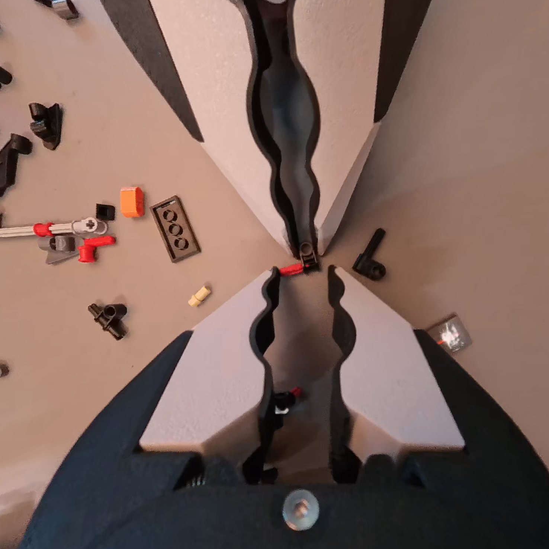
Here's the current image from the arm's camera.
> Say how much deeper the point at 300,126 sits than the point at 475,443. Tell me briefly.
Roughly 107 mm farther from the camera.
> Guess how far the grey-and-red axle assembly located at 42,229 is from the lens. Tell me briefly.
176 mm.
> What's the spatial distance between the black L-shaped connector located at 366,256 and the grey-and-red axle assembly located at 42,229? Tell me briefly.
Around 172 mm, point to point.
